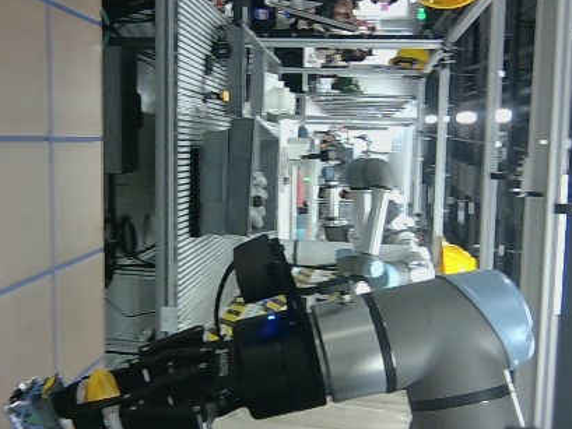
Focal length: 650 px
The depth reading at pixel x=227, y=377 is 45.3 centimetres.
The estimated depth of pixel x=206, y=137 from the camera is 222.1 centimetres.
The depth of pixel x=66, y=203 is 122.5 centimetres.
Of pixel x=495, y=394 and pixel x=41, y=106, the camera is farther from pixel x=41, y=106.
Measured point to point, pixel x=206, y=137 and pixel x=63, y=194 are 104.7 centimetres apart.
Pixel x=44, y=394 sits 47.2 centimetres from the camera.
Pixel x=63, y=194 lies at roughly 121.0 centimetres from the camera.
